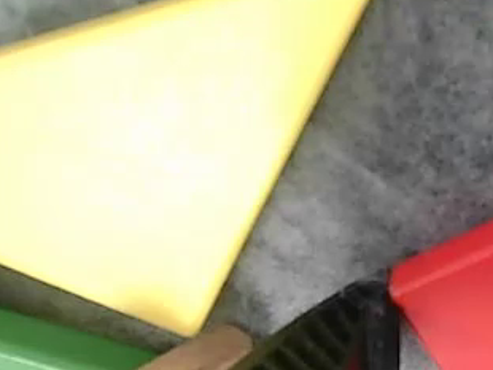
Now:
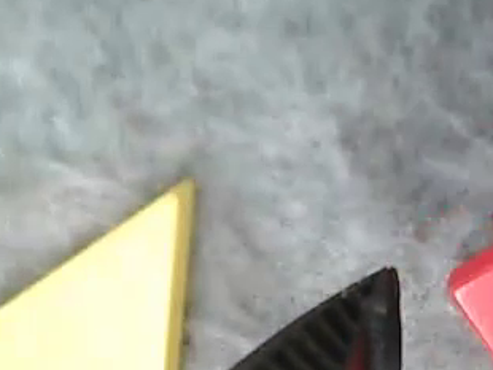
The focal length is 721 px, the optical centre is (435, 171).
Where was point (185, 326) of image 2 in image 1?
[302, 132]
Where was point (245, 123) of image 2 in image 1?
out of view
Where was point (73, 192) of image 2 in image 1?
out of view
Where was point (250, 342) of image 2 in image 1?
[378, 173]
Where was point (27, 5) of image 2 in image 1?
out of view
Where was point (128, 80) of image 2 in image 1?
out of view
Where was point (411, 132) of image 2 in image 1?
out of view
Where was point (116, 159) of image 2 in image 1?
out of view
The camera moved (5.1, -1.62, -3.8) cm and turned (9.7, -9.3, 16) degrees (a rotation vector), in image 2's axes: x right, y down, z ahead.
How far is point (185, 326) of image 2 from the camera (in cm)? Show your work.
Match in image 1: (302, 132)
Lens distortion: small
Without the rotation = (302, 132) rotated by (-9.7, 9.3, -16) degrees = (430, 275)
Shift in x = 430 − 185 = 245 px
Pixels from centre = 430 − 435 = -5 px
Depth = (focal length × move right − pixels from centre × move ahead) ÷ shift = (721 × 5.1 − (-5) × (-3.8)) ÷ 245 = (3677.1 − 19) ÷ 245 = 3658.1 ÷ 245 = 14.9 cm
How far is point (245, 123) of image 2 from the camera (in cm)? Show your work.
Match in image 1: out of view, so can't triangulate
Depth ≈ 13.7 cm
